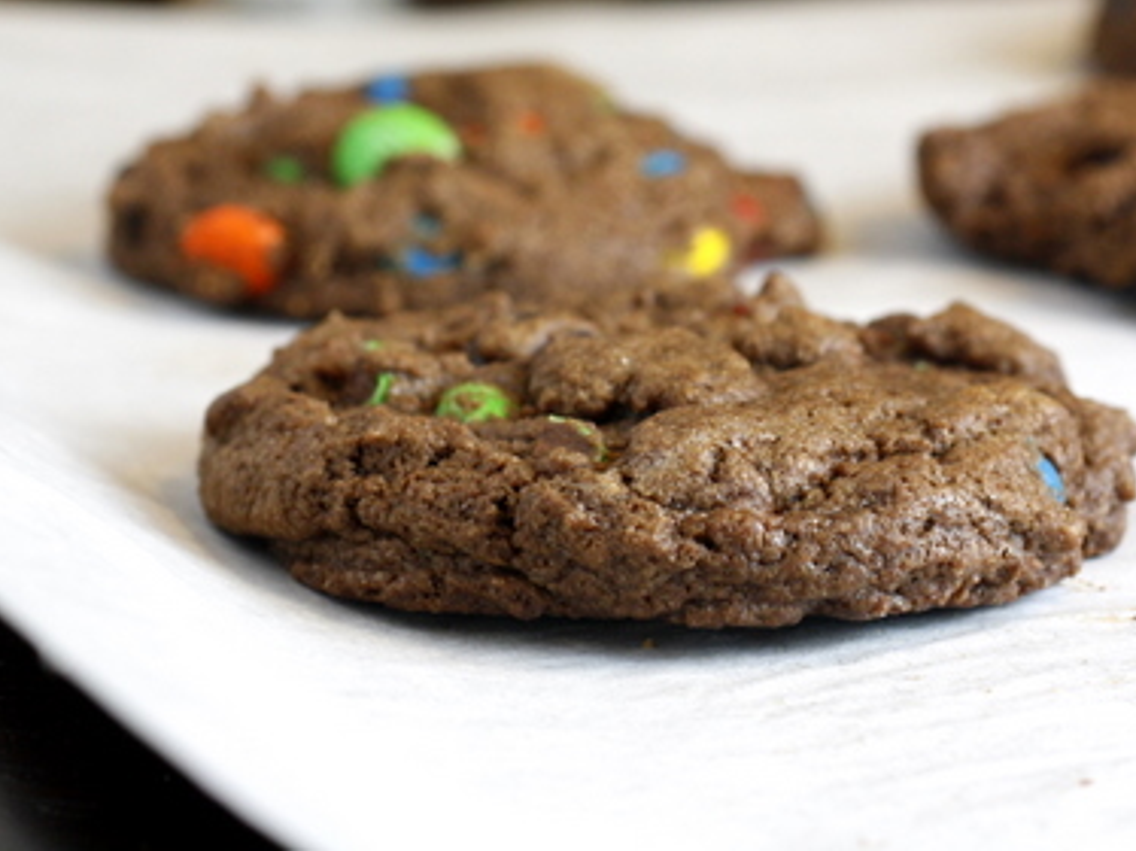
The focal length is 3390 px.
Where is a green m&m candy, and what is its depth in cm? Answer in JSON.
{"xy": [390, 141], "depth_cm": 35.6}
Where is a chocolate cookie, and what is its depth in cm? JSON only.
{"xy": [666, 460], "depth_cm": 25.5}
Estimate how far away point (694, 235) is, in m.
0.352
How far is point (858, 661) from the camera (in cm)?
25.0
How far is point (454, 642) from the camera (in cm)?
25.3
